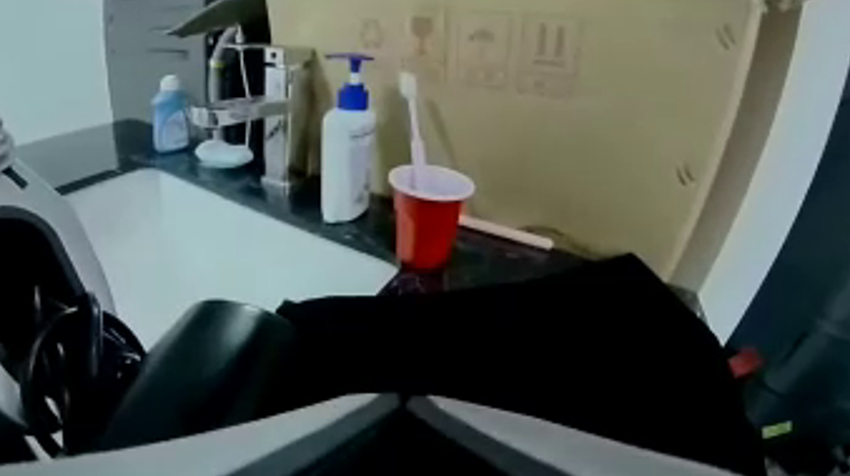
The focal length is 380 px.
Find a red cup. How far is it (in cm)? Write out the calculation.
Position in the image: (430, 239)
Opposite edges: (431, 166), (431, 269)
Apparent size = 269 − 166 = 103 px
Physical size ≈ 9.4 cm
Depth = focal length × physical size / apparent size = 380 × 9.4 / 103 = 34.7 cm
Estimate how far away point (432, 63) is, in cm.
35.6
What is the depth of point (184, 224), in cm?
39.2
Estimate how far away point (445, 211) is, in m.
0.310
